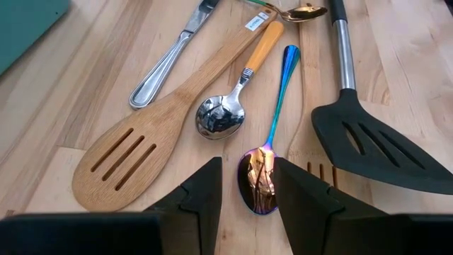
Which side of the silver spoon at pixel (223, 117) would I tap, left or right as seen in the image, to move it closer to the wooden slotted spatula at pixel (141, 149)?
right
If my eyes are on the wooden slotted spatula at pixel (141, 149) and I'm where the camera is, should I glance right or left to spot the silver spoon at pixel (223, 117)?
right
